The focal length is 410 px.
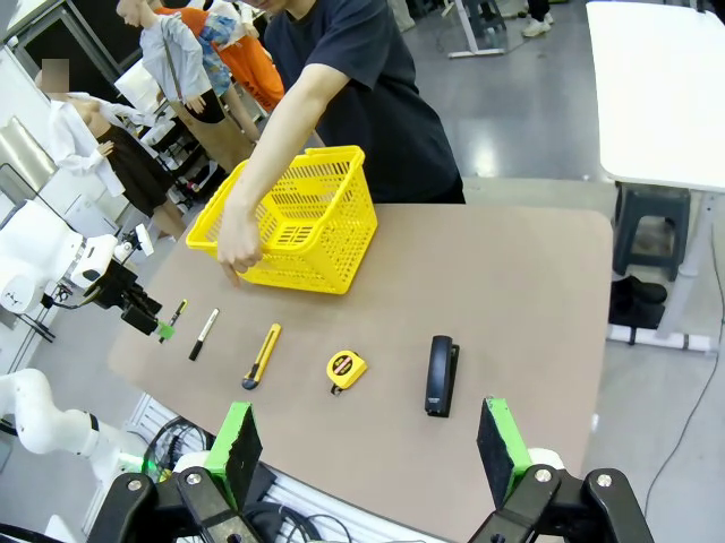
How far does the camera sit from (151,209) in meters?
2.283

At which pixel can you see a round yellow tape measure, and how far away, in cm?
(346, 367), 67.7 cm

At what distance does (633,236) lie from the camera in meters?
1.362

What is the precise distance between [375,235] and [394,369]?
0.310 meters

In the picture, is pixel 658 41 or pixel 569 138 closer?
pixel 658 41

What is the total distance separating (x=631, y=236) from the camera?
1357 mm

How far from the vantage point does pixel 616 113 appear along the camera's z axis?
2.643 feet

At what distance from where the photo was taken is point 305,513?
714 millimetres

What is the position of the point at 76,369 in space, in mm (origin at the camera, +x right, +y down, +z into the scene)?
(-2282, 692, 2670)

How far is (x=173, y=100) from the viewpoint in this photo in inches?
76.26

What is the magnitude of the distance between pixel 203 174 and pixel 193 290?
2.599m

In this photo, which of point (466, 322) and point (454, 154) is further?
point (454, 154)

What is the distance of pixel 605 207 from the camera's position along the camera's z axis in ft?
5.619

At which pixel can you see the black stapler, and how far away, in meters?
(441, 375), 0.575 meters

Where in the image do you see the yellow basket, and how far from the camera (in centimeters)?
(297, 221), 99.3 centimeters

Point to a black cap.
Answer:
(196, 351)

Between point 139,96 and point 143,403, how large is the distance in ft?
7.398

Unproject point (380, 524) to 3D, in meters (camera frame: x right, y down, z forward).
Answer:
(0.030, 0.427, 0.640)

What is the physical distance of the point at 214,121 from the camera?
2.065m

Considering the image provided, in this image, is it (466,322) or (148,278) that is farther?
(148,278)

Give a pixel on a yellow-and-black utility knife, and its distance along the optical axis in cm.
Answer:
(262,356), 78.1 cm

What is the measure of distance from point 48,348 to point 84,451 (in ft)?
10.834
